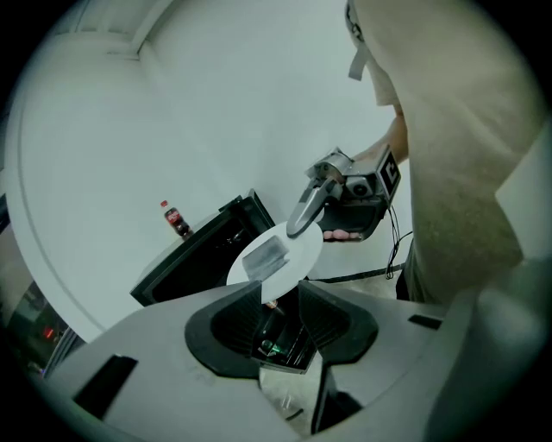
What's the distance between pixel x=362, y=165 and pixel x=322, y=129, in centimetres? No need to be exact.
~52 cm
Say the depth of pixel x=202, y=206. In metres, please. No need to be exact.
It's 0.85 m away.
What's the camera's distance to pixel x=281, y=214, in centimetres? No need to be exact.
It's roughly 79 cm from the lens.
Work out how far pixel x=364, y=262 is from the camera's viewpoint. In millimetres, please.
Roughly 820 mm from the viewpoint.
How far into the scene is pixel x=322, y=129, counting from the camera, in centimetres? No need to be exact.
Its depth is about 52 cm.
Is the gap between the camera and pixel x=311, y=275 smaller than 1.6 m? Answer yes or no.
yes
